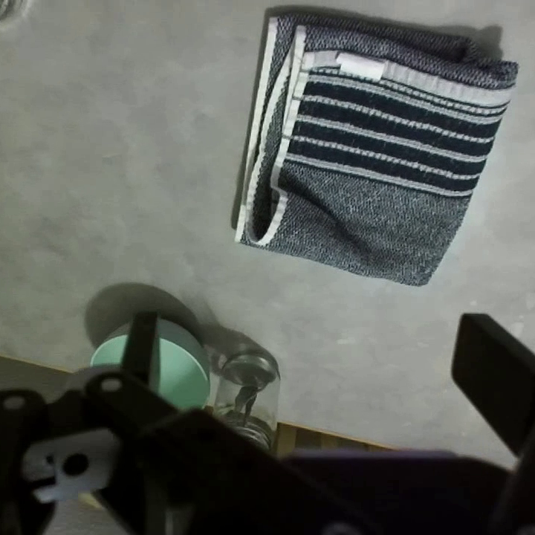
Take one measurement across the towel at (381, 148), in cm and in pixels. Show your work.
Actual size: about 21.9 cm
Edge pixels: (249, 122), (483, 169)
Size in pixels = sqrt((483 - 249)^2 + (169 - 122)^2) = 239 px
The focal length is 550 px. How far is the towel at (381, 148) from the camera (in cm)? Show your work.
Distance from the camera = focal length * actual size / size in pixels = 550 * 21.9 / 239 = 50.4 cm
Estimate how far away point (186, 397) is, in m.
0.728
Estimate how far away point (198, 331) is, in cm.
71.5
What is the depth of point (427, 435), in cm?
74.2
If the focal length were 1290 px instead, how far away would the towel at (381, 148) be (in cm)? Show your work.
Distance from the camera = focal length * actual size / size in pixels = 1290 * 21.9 / 239 = 118.2 cm
